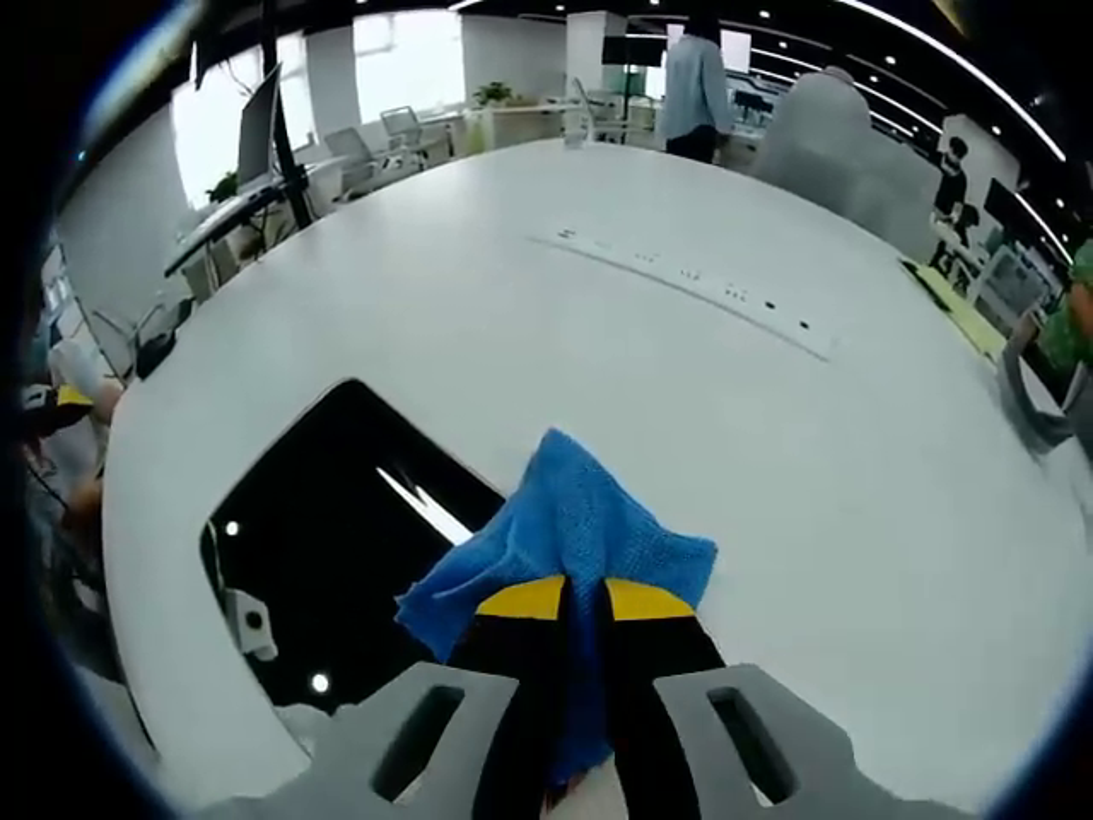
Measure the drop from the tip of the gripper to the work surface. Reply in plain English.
The fingertips are 18 mm off the work surface.
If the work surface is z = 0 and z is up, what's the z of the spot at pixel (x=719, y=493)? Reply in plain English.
Relative to the work surface, the height of the spot at pixel (x=719, y=493) is 0 mm.
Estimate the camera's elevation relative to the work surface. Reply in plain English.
The lens's height over the work surface is 153 mm.
